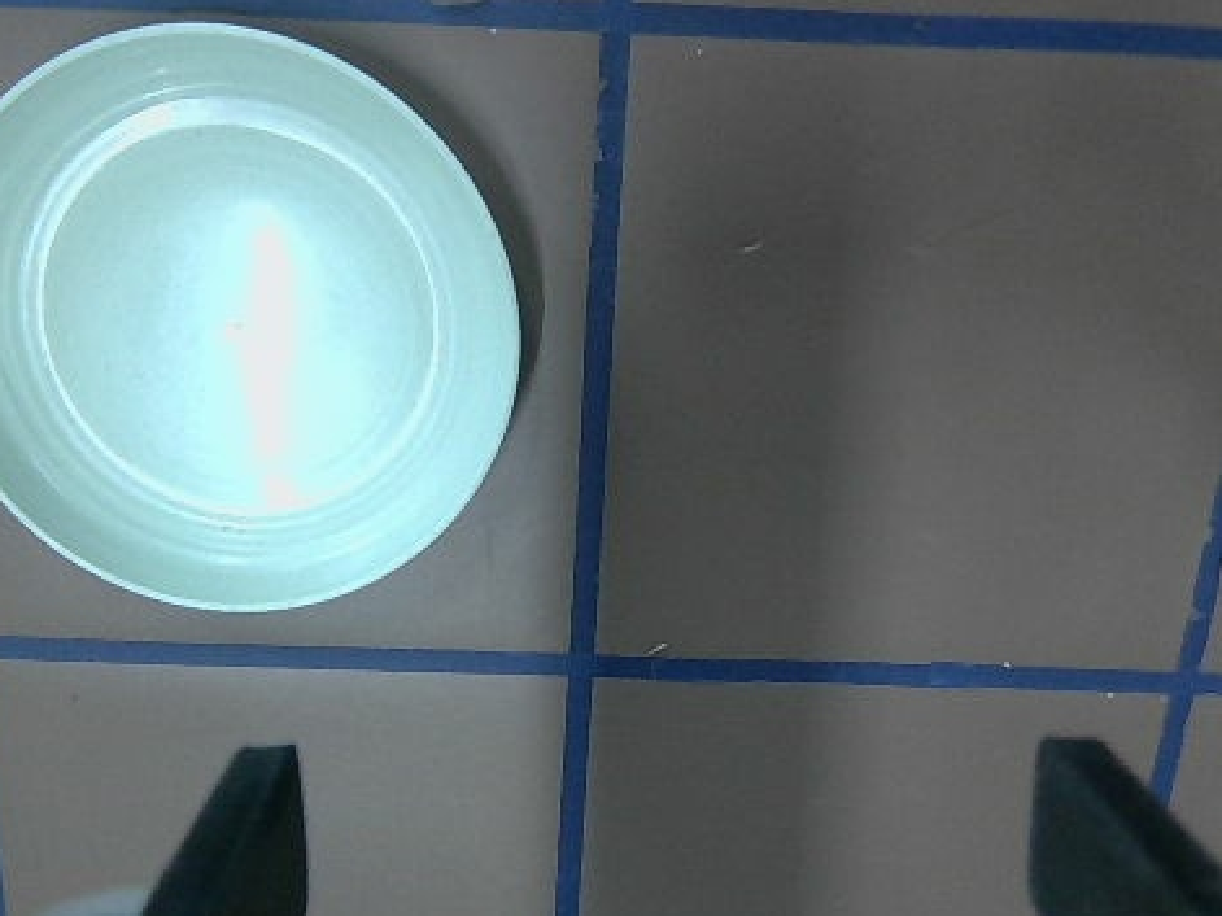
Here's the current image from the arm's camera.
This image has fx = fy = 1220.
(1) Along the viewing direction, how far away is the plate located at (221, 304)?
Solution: 422 mm or so.
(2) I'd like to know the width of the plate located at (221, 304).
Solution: I'd put it at 198 mm.
